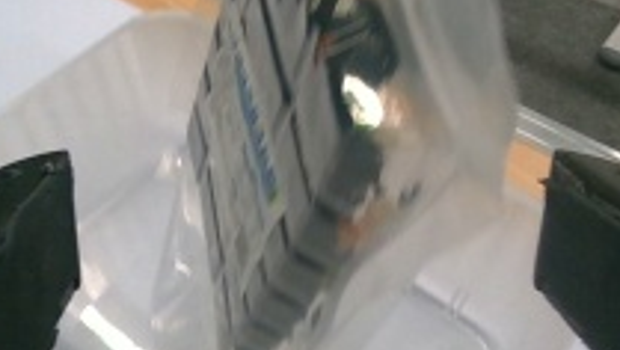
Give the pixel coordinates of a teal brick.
I can't find the teal brick in this picture.
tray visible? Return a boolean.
True
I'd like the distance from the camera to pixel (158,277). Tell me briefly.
Depth: 32.6cm.
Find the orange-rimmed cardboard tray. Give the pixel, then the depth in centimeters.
This photo doesn't show any orange-rimmed cardboard tray.
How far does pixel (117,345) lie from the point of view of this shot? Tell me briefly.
Roughly 30.5cm.
